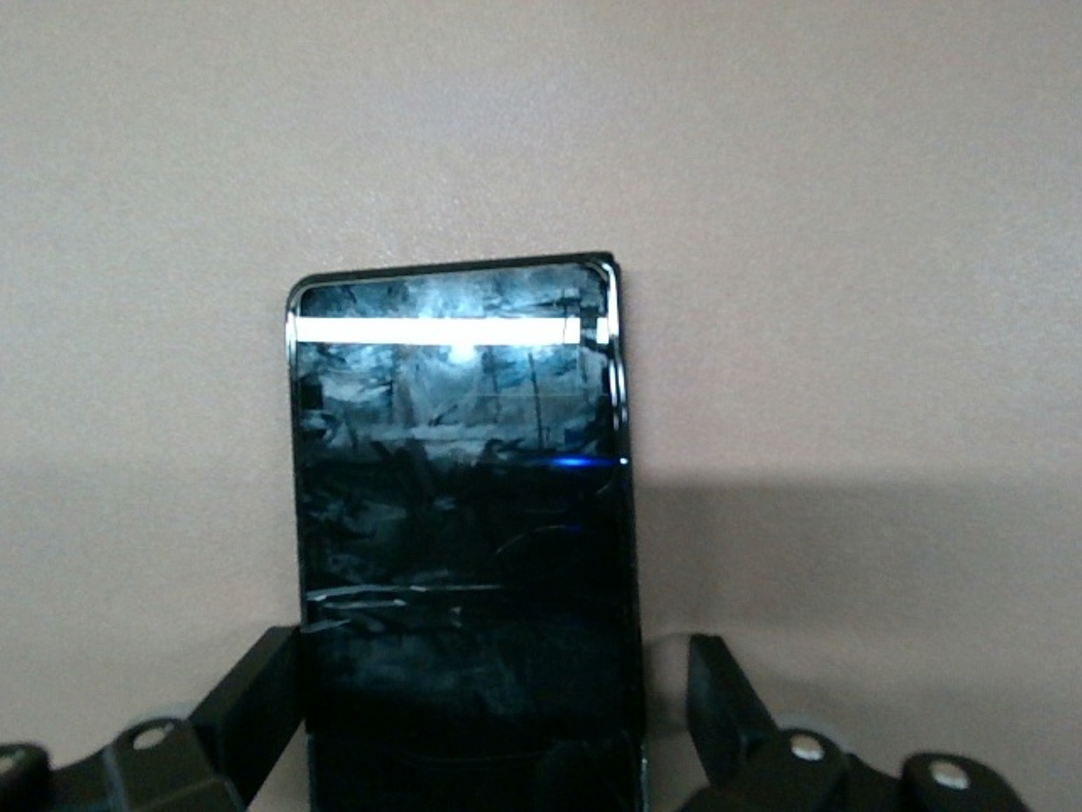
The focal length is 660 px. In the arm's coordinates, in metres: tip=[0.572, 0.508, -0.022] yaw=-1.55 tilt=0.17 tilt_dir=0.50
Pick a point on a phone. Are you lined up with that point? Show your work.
Phone: pixel (470, 638)
Going straight down, the gripper lands at: (502, 646)
Gap right in the picture ~ -0.003 m
Gap up in the picture ~ 0.010 m
Picture right, in the arm's axes = (cos(yaw), sin(yaw)) = (cos(-1.55), sin(-1.55)) = (0.021, -1.000)
Picture up, in the arm's axes = (-sin(yaw), cos(yaw)) = (1.000, 0.021)
Move = gap right * picture right + gap up * picture up = -0.003 * (0.021, -1.000) + 0.010 * (1.000, 0.021) = (0.010, 0.003) m
New position = tip + move = (0.572, 0.508) + (0.010, 0.003) = (0.582, 0.511) m
Length of the move = sqrt(0.010**2 + 0.003**2) = 0.010 m
Lined up (within 0.02 m)? 0.010 < 0.02, so yes
